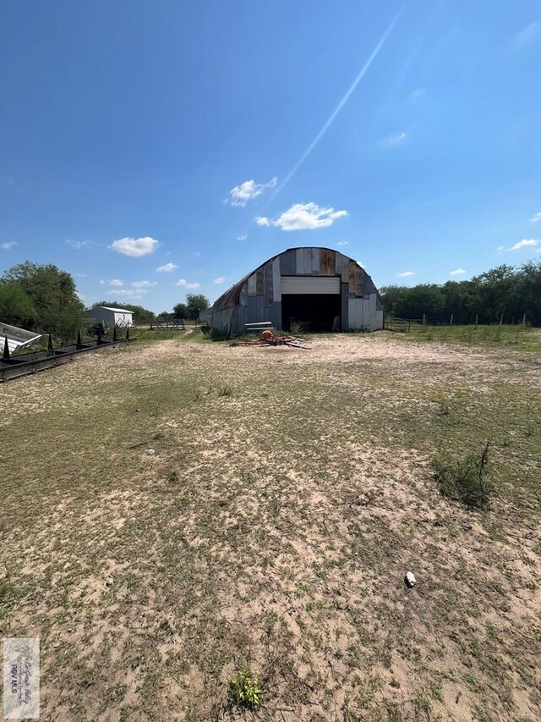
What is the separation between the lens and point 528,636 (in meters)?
1.96

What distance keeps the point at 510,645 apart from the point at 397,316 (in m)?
60.0

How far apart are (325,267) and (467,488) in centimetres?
2271

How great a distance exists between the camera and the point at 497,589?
227cm

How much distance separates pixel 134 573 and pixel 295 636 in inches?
52.3

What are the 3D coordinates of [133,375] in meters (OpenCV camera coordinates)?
(-4.49, 0.47, 9.95)

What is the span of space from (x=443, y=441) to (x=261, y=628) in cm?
383

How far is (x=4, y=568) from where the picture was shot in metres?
2.50

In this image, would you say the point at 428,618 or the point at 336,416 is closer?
the point at 428,618

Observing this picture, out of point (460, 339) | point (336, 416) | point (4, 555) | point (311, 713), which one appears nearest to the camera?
point (311, 713)

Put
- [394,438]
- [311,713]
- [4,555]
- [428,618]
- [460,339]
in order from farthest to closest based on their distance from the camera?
[460,339] → [394,438] → [4,555] → [428,618] → [311,713]

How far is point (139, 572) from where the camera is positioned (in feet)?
7.98

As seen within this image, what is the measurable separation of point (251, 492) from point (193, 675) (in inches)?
69.8

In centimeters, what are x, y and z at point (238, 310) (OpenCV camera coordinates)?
(-247, -396, 2370)

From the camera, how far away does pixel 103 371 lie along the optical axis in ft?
35.1

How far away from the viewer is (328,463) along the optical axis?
4.07 meters

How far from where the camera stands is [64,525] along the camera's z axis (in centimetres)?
298

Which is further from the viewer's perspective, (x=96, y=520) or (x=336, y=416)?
(x=336, y=416)

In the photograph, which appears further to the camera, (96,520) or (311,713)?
(96,520)

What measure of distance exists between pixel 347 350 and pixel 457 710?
1404 cm

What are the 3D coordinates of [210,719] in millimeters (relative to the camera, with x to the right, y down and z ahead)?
(-302, 1816, 1540)

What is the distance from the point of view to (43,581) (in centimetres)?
238

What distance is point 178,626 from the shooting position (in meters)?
2.02
